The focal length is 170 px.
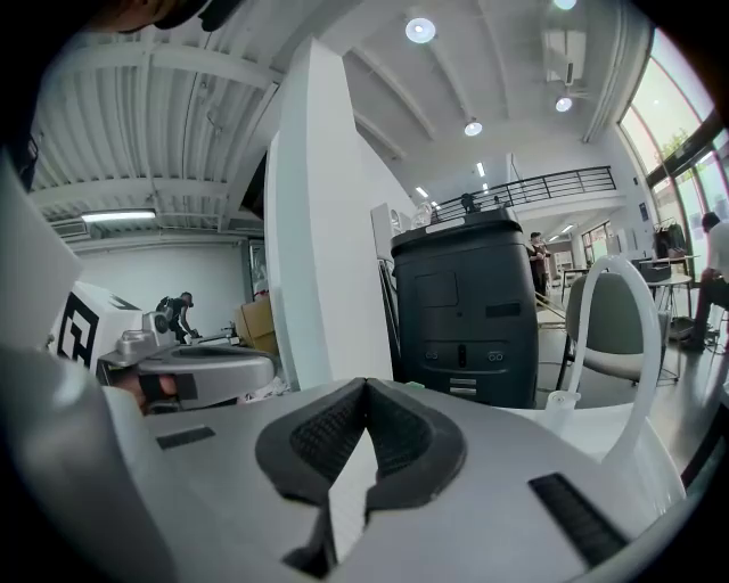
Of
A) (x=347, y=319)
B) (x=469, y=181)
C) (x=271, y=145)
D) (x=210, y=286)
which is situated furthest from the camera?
(x=469, y=181)

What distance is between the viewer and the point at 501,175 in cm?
391.1

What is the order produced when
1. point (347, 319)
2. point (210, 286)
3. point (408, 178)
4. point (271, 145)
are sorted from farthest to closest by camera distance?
point (408, 178)
point (210, 286)
point (271, 145)
point (347, 319)

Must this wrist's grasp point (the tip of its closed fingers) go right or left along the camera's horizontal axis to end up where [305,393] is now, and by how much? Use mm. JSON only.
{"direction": "left", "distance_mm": 25}

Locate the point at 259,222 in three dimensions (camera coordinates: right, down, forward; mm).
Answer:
(-1985, -1284, 2754)

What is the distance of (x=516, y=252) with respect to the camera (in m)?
0.447

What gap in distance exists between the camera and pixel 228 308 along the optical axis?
2.769 metres

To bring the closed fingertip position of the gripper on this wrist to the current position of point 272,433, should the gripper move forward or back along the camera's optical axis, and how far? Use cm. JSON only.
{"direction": "back", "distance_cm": 6.4}

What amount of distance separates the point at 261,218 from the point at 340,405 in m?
3.210

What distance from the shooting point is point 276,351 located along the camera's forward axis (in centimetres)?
126.9

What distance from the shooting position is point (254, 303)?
47.12 inches

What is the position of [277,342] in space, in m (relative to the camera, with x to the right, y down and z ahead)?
(-0.723, 0.407, 1.276)

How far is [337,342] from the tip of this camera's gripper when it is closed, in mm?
301

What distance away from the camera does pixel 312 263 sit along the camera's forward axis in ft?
1.223

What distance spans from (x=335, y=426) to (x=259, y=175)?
2.549 meters

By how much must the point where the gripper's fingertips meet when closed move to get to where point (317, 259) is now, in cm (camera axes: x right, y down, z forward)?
(-10.3, -12.7, 26.6)

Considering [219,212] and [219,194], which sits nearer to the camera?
[219,194]

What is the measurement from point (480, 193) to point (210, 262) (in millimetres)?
7241

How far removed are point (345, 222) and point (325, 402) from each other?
0.450 metres

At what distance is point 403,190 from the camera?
10.017ft

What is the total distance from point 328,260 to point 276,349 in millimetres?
1211

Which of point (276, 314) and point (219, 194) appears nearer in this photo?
point (276, 314)

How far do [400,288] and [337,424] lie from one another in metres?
0.651

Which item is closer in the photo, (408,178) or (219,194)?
(219,194)

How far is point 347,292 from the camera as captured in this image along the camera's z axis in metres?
0.434

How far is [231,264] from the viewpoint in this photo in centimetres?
289.9

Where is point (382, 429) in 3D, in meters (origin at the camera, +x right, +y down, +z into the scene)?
(0.009, 0.079, 0.083)
